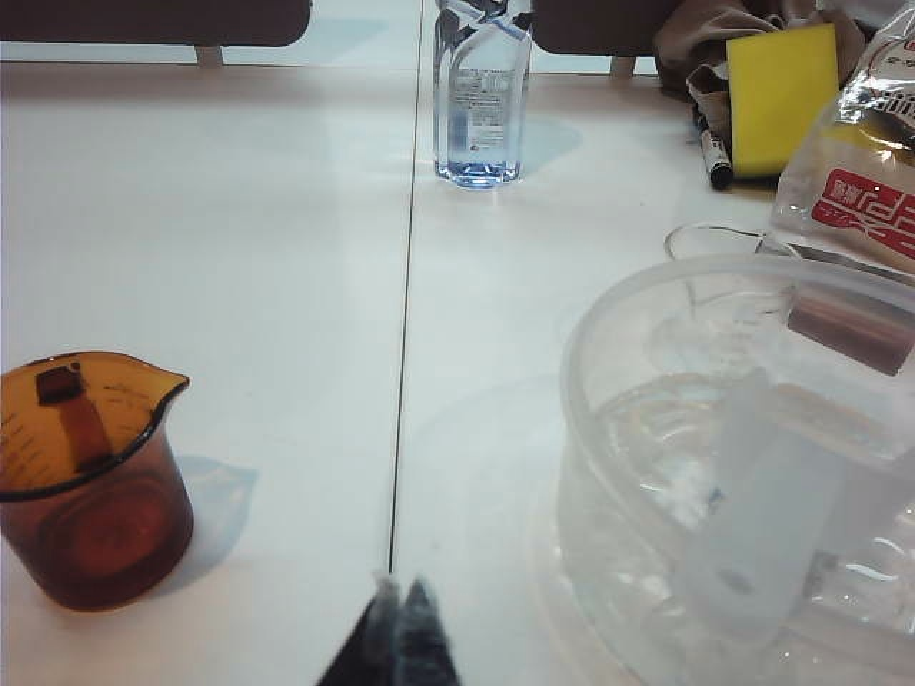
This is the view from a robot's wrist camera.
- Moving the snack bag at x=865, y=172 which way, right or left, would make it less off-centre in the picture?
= left
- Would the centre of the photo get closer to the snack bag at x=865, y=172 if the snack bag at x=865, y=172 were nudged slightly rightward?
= no
